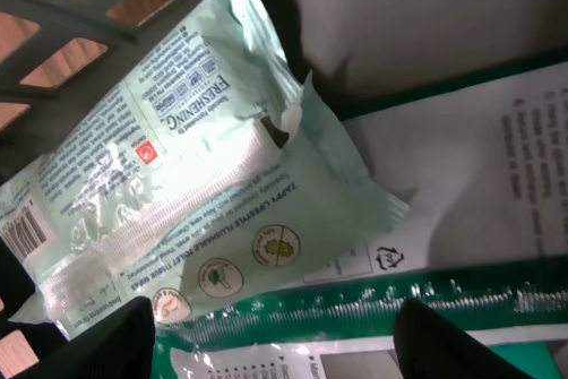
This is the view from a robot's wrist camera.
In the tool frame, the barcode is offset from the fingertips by 78 millimeters left, 8 millimeters up and 27 millimeters forward.
